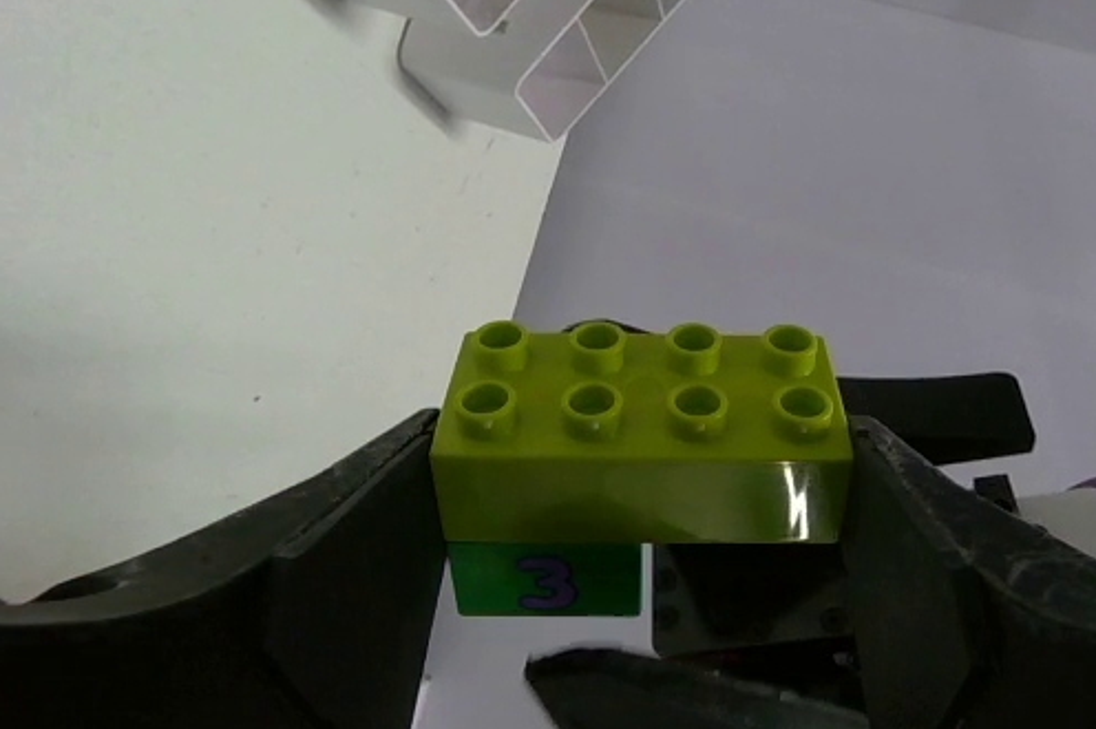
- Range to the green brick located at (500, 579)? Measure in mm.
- It's roughly 138 mm from the lens.
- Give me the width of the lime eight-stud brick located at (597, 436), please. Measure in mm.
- Just about 34 mm.
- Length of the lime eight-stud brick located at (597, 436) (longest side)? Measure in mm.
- Looks like 62 mm.
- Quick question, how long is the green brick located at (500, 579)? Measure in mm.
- Roughly 30 mm at its longest.
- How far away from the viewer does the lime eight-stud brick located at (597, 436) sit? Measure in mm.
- About 127 mm from the camera.
